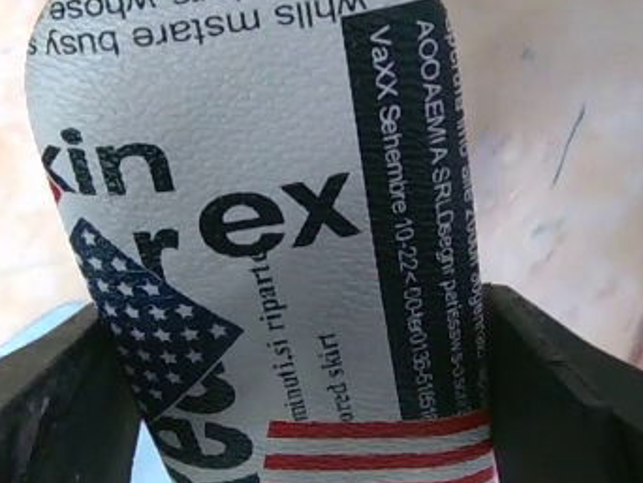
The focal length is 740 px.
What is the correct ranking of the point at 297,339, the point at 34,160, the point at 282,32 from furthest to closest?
1. the point at 34,160
2. the point at 297,339
3. the point at 282,32

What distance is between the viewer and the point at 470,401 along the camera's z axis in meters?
0.12

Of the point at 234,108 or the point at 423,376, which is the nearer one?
the point at 234,108

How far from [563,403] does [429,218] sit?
30mm

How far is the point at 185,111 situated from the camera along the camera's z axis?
0.10 metres

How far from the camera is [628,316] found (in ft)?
0.75

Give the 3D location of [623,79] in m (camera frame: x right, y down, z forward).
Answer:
(0.086, -0.046, 0.204)

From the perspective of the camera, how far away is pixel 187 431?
122mm

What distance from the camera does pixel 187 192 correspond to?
0.328 feet

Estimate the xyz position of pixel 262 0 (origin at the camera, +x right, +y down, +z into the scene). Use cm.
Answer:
(-0.7, -3.0, 8.9)

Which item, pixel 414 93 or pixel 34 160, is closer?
pixel 414 93

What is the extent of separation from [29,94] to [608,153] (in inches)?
6.60

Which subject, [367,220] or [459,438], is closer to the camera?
[367,220]

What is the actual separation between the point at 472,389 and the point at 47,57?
0.265 feet

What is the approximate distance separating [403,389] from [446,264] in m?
0.02

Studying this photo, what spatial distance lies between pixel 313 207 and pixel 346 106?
15 mm

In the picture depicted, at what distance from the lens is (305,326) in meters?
0.11

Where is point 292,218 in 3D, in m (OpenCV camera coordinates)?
(-0.004, -0.003, 0.102)

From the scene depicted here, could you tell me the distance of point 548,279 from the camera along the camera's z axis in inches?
8.97

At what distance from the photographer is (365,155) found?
98 mm

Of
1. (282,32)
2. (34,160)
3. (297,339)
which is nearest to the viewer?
(282,32)

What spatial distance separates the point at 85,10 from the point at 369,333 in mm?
60

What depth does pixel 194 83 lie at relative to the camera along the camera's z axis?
93 millimetres
